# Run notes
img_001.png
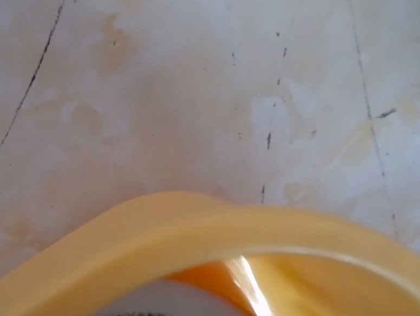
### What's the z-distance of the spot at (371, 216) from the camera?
Approx. 5.3 inches

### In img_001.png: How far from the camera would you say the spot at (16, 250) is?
Approx. 3.9 inches

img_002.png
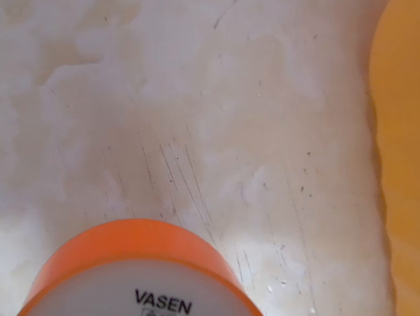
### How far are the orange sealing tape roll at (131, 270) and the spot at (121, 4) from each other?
Approx. 3.8 inches

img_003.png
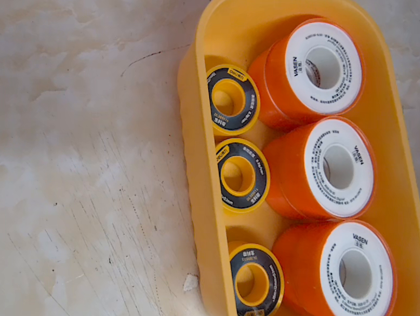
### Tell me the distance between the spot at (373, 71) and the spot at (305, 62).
Approx. 2.0 inches

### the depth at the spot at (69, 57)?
Approx. 10.2 inches

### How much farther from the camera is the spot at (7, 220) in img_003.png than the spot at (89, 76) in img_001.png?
4.8 inches

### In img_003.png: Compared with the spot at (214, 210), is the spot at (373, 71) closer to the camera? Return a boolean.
False

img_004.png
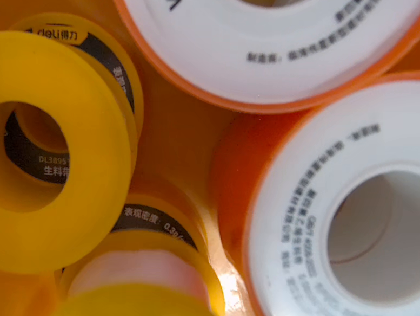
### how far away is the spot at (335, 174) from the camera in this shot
Approx. 3.5 inches

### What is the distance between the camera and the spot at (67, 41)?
Approx. 3.8 inches

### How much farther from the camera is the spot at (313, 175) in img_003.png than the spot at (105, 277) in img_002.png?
7.9 inches

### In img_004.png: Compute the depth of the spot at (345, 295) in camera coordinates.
Approx. 3.7 inches

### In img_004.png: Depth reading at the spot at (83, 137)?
Approx. 3.3 inches

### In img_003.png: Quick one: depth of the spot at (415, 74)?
Approx. 16.7 inches

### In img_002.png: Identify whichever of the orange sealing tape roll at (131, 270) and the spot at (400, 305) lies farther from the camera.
The spot at (400, 305)

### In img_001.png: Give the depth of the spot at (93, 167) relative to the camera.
Approx. 4.0 inches

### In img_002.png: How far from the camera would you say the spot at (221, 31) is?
Approx. 5.5 inches

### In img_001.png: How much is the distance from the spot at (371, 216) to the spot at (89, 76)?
Approx. 3.9 inches

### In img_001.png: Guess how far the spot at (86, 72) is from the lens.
Approx. 3.9 inches

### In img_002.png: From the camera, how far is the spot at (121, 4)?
Approx. 5.2 inches

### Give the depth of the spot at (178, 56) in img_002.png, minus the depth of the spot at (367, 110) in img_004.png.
2.0 inches

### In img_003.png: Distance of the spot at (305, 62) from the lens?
Approx. 12.0 inches

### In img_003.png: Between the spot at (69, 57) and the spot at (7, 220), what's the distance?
Approx. 4.8 inches

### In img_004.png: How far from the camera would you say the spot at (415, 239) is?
Approx. 4.1 inches

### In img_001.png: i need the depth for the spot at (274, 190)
Approx. 4.7 inches

